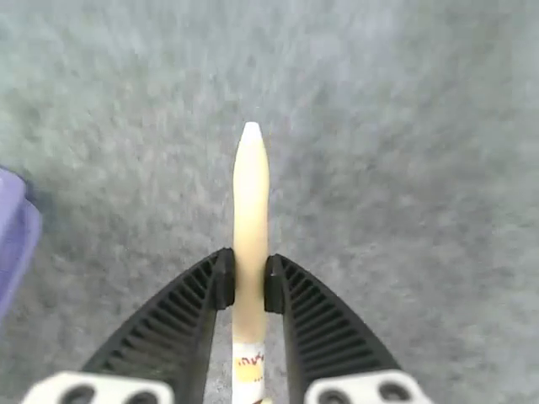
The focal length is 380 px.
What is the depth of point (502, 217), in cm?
19.1
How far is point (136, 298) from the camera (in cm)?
17.9
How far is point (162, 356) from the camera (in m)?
0.08
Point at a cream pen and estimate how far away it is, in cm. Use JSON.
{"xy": [251, 194], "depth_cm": 11.6}
